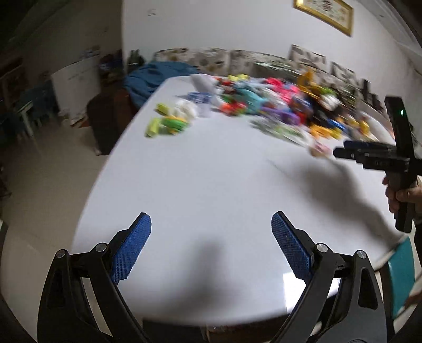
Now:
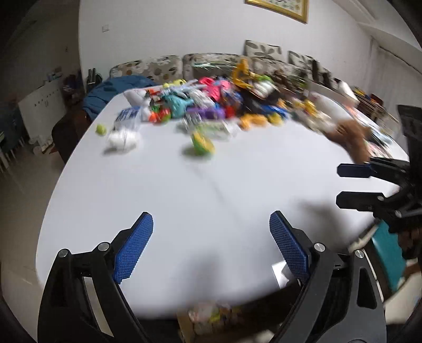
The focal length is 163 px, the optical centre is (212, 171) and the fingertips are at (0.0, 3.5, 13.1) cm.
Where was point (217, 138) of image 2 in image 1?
[294, 142]
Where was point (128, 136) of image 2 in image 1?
[199, 121]
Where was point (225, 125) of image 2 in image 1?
[300, 130]
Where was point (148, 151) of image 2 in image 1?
[221, 141]
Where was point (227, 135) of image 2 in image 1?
[304, 141]
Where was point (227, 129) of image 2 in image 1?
[304, 135]
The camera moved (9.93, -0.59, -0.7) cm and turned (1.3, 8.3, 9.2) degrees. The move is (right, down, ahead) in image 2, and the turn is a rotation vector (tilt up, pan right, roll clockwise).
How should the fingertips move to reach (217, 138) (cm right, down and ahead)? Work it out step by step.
Same point in image 1: (294, 142)
Lens distortion: too large to triangulate
Estimated depth ≈ 32.1 cm
Right of the camera ≈ 1.1 cm
Down from the camera ≈ -6.6 cm
From the fingertips = (right, down, depth) - fingertips = (1.1, -6.6, 32.1) - (0.0, 3.5, 13.1) = (1.1, -10.1, 19.0) cm
Between the fingers? no
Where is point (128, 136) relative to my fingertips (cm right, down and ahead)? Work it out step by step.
Same point in image 1: (199, 121)
Lens distortion: too large to triangulate
Estimated depth ≈ 27.5 cm
Right of the camera ≈ -15.8 cm
Down from the camera ≈ -6.8 cm
From the fingertips = (right, down, depth) - fingertips = (-15.8, -6.8, 27.5) - (0.0, 3.5, 13.1) = (-15.8, -10.3, 14.4) cm
Between the fingers? no
